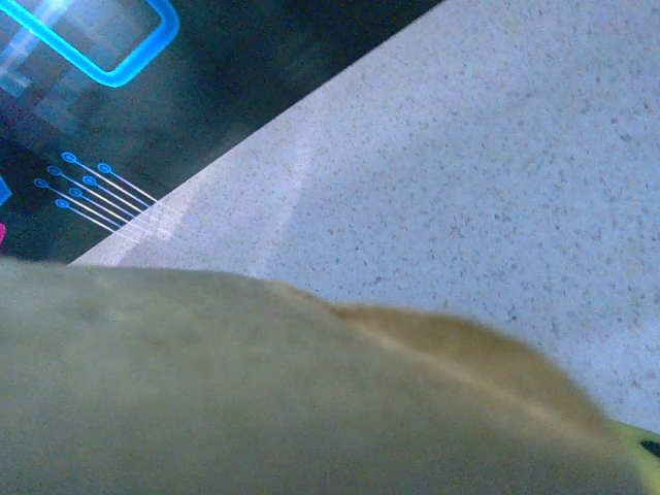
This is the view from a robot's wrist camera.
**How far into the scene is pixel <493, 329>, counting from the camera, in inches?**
Estimated at 9.6 in.

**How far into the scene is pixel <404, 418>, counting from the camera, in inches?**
Estimated at 6.1 in.

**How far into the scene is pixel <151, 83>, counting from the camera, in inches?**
Estimated at 18.2 in.

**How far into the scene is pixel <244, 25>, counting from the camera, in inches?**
Estimated at 16.5 in.

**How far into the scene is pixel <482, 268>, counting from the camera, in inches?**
Estimated at 10.5 in.

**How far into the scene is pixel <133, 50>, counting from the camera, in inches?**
Estimated at 17.0 in.

